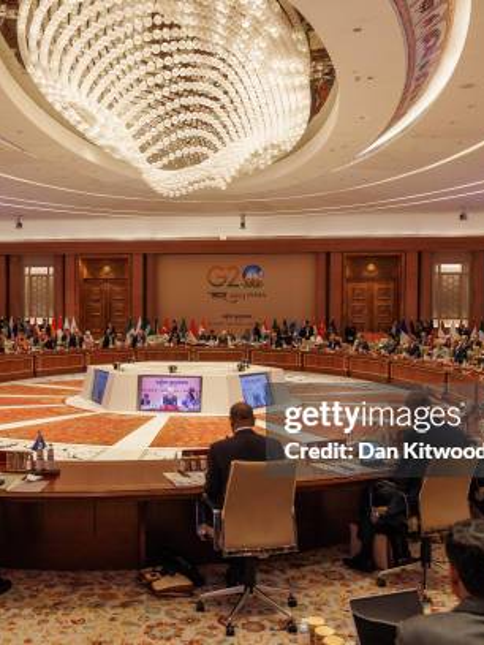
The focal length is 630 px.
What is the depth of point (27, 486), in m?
3.99
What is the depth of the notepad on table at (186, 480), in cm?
410.4
